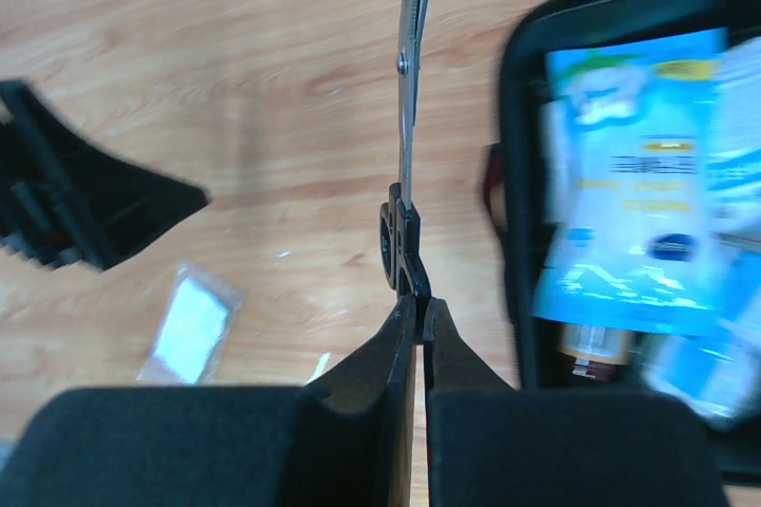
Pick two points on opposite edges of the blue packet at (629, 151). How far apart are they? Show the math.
Physical span ≈ 17.0 cm
Edges: (623, 327), (634, 42)
Span in the image = √((634 − 623)² + (327 − 42)²) = 285 px
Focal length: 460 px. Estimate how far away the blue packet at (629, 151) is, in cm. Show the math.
Distance from the camera = focal length × physical span / span in the image = 460 × 17.0 / 285 = 27.4 cm
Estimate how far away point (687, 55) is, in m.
0.259
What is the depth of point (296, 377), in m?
0.401
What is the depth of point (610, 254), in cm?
25.4
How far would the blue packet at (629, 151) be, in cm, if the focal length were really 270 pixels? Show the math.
Distance from the camera = focal length × physical span / span in the image = 270 × 17.0 / 285 = 16.1 cm
